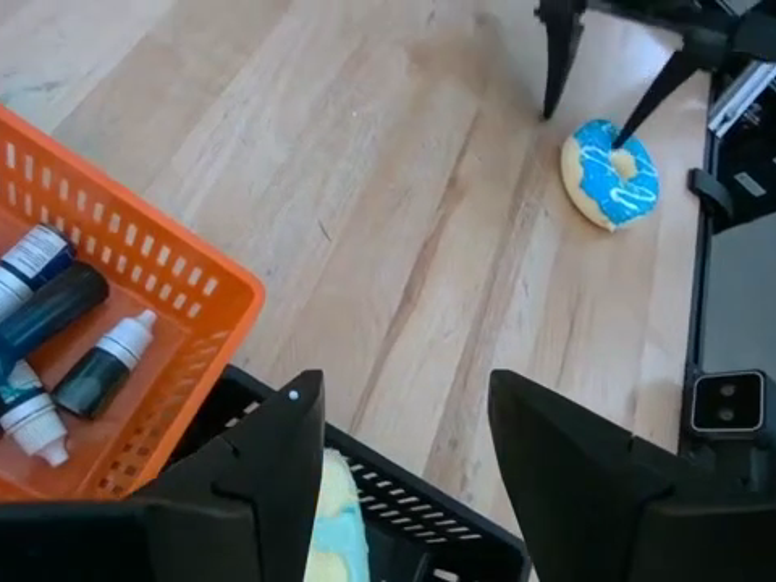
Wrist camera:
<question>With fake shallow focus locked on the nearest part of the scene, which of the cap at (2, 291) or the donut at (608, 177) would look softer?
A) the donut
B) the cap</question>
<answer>A) the donut</answer>
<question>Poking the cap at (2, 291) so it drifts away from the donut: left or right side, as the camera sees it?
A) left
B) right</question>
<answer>B) right</answer>
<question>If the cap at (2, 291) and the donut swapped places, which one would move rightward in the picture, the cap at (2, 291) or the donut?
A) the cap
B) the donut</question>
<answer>A) the cap</answer>
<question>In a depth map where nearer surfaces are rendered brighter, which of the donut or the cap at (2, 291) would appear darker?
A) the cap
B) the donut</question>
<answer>B) the donut</answer>
